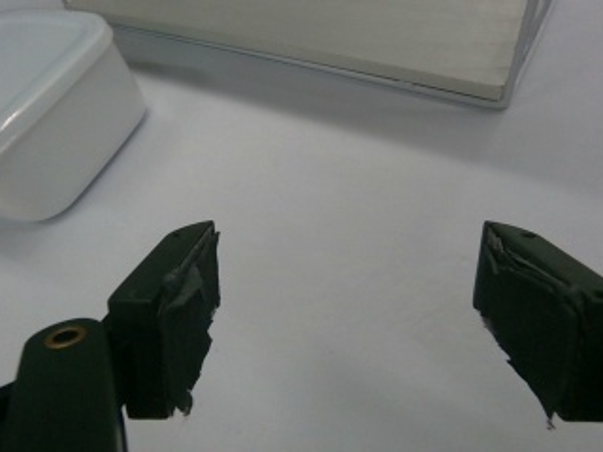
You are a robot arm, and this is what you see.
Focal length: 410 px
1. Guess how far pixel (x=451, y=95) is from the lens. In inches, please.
9.3 in
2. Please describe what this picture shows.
The picture shows two dark gripper fingers with tattered inner pads above a white surface, with a white, rounded object at the upper left and part of a pale panel with a light grey edge at the top.
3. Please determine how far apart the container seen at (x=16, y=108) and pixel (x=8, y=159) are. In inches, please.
1.0 in
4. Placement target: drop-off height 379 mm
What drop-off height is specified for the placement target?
379 mm
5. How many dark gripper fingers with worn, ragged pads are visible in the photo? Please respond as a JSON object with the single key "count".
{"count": 2}
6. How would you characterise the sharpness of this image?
Somewhat soft and slightly grainy
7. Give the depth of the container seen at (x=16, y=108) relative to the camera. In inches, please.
8.0 in
